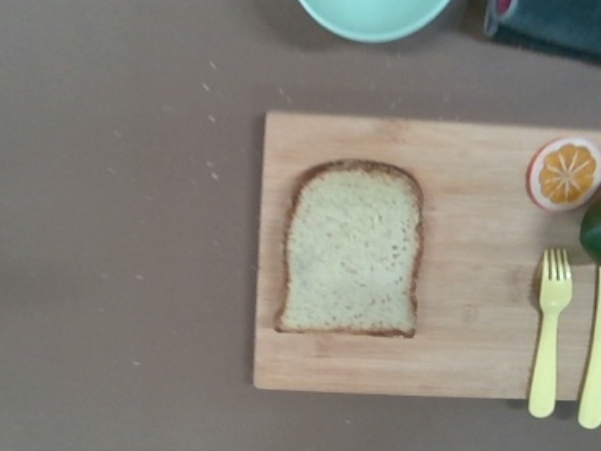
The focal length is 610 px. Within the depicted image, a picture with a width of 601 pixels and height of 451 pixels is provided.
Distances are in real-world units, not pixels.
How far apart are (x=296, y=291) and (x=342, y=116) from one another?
146 mm

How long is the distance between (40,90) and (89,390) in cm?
26.3

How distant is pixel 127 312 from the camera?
1.700 ft

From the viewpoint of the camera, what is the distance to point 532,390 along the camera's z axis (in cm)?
53.7

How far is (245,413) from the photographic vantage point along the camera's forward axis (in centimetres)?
55.3

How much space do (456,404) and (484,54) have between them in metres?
0.305

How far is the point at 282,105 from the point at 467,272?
7.94 inches

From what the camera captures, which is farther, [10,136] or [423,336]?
[423,336]

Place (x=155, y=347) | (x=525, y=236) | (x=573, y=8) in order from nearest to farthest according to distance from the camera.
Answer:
(x=573, y=8)
(x=525, y=236)
(x=155, y=347)

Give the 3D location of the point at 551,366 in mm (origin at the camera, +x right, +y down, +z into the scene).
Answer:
(216, 122, 530)

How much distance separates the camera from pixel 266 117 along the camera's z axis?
47.3cm

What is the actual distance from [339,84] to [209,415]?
314 mm

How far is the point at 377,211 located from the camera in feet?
1.583

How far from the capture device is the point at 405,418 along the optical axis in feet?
1.840

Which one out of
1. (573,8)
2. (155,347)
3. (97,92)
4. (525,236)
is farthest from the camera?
(155,347)

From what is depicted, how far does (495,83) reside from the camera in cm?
47.4

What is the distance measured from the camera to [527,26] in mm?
423

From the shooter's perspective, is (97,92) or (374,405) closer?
(97,92)

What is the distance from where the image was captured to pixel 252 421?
1.824ft

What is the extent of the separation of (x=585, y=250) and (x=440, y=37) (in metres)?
0.195

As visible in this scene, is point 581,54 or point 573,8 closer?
point 573,8

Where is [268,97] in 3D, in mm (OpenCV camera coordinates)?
(-25, -97, 470)

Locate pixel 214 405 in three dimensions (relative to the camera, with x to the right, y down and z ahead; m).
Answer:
(-0.079, 0.165, 0.550)
